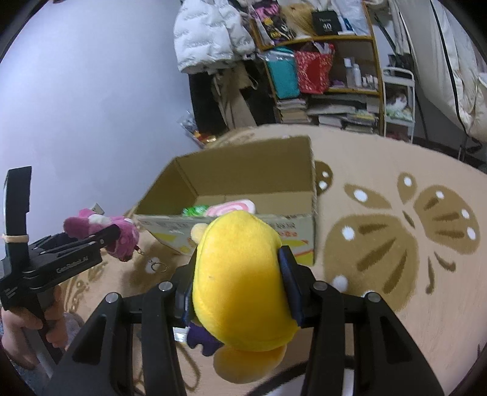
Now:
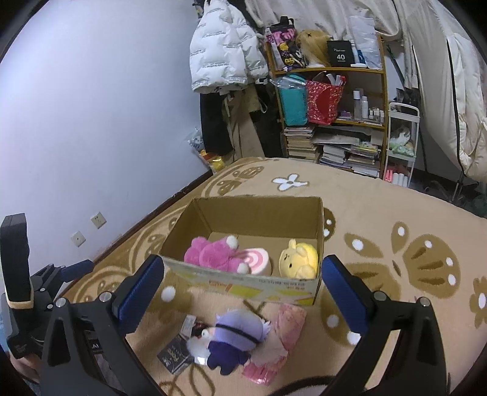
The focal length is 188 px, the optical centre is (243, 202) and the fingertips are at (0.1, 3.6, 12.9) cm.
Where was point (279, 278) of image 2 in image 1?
[262, 216]
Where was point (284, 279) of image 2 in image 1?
[268, 217]
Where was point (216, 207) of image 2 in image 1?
[197, 164]
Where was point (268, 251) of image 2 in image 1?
[255, 203]
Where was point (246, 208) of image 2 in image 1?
[228, 160]
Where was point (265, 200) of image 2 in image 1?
[247, 146]
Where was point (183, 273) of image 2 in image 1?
[161, 234]
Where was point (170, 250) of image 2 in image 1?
[147, 210]
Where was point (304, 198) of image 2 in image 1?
[290, 138]
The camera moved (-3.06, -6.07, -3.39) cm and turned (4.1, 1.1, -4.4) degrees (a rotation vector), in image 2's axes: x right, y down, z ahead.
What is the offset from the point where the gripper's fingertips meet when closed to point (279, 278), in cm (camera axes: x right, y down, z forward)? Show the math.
Same point in image 1: (262, 216)
Lens distortion: too large to triangulate
Depth by eye ≈ 20.1 cm
Right of the camera ≈ 4.2 cm
Down from the camera ≈ 8.8 cm
From the fingertips = (right, down, depth) − fingertips = (4.2, 8.8, 20.1) − (0.1, 3.6, 12.9) = (4.1, 5.2, 7.2) cm
Is that point where the fingertips would close? no
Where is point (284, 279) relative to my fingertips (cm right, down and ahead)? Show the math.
Same point in image 1: (268, 217)
Lens distortion: too large to triangulate
Depth by eye ≈ 19.9 cm
Right of the camera ≈ 4.7 cm
Down from the camera ≈ 8.9 cm
From the fingertips = (right, down, depth) − fingertips = (4.7, 8.9, 19.9) − (0.1, 3.6, 12.9) = (4.6, 5.3, 7.0) cm
Is that point where the fingertips would close? no
